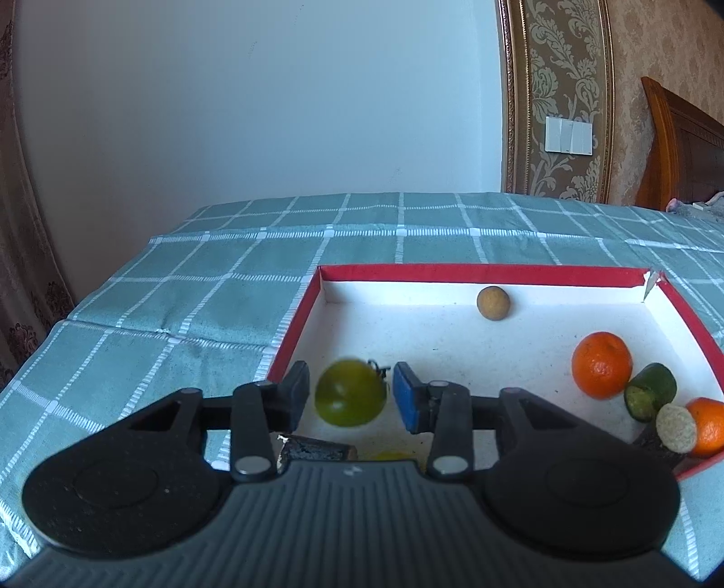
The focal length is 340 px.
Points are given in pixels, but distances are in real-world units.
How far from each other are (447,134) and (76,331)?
783 millimetres

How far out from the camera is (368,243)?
0.385 m

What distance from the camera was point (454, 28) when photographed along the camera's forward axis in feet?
1.865

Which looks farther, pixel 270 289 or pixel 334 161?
pixel 334 161

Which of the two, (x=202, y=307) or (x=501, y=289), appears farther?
(x=202, y=307)

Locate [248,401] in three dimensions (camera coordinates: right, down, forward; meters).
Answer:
(-0.029, 0.032, 0.087)

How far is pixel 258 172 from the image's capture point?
70.9 cm

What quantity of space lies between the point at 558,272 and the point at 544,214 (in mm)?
248

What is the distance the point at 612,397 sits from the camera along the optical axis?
162mm

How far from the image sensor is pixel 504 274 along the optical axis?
249 millimetres

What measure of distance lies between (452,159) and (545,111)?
27.1cm

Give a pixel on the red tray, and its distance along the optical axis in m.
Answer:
(475, 274), 0.252 m

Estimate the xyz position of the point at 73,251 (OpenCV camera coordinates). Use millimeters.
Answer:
(-781, -98, 706)

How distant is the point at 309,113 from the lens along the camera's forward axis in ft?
2.157

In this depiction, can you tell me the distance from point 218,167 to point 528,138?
716 millimetres

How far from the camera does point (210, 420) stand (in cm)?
8.8

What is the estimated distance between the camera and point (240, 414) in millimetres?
80

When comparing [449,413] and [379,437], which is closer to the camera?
[449,413]
